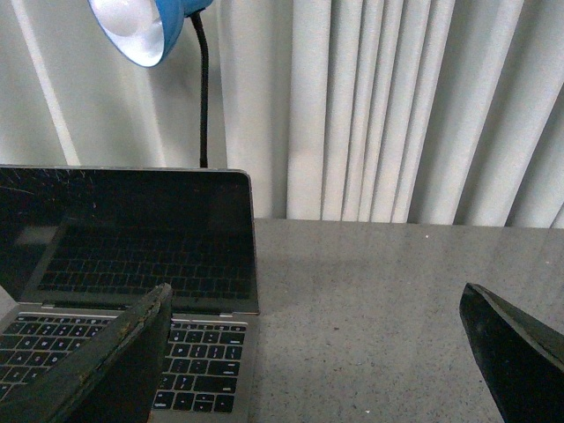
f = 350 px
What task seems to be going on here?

The gripper is open over the desk, but the exact task isn't clear from this photo.

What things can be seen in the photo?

A laptop, a lamp, a curtain, a grey tabletop and dark gripper fingers.

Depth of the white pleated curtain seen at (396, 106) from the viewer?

Approx. 19.9 inches

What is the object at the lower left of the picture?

It is an open laptop with black keys and a dark screen.

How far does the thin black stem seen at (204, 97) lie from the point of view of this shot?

Approx. 18.2 inches

